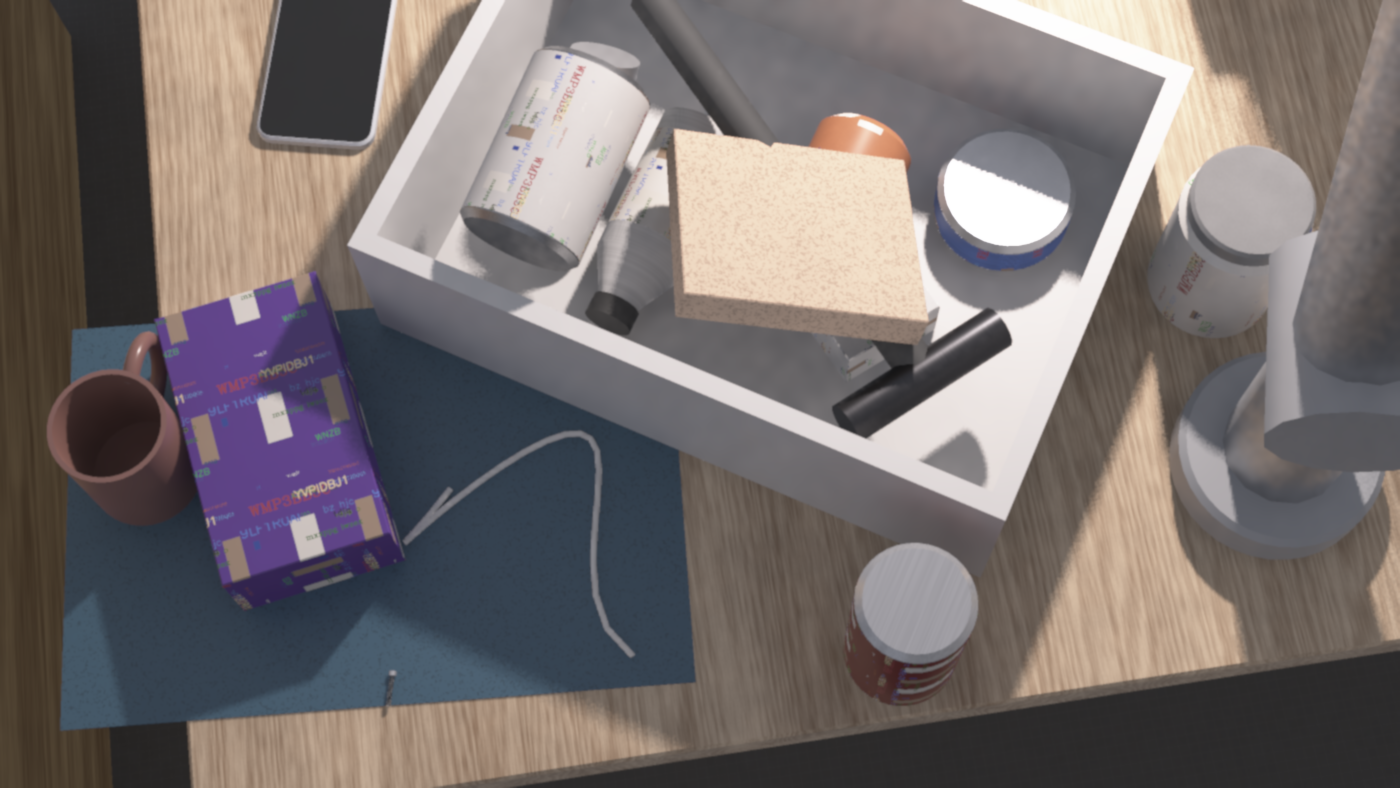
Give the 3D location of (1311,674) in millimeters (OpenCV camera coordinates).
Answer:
(546, 250, 1865)

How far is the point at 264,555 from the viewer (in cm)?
118.8

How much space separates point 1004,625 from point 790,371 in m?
0.201

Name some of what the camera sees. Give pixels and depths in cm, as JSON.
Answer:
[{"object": "can", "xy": [1004, 199], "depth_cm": 128.1}, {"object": "jar", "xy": [1228, 239], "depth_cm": 117.8}]

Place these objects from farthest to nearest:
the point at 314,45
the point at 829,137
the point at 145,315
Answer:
the point at 145,315 > the point at 314,45 > the point at 829,137

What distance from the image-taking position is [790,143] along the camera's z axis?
4.379ft

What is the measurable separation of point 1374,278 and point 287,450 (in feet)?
2.014

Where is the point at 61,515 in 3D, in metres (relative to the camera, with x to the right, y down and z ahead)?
(-0.554, 0.105, 1.813)

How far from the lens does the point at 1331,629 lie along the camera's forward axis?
1.227 m

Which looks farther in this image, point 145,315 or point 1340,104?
point 145,315

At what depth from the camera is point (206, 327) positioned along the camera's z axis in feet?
4.056

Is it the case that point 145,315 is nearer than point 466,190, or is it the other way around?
point 466,190

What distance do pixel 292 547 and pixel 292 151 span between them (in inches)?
11.36

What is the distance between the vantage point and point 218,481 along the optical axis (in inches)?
47.39

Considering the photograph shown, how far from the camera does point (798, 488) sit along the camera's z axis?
1.235 metres

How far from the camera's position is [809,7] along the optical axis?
1319 mm

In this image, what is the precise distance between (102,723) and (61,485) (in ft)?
2.145

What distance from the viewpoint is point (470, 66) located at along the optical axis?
4.028 ft
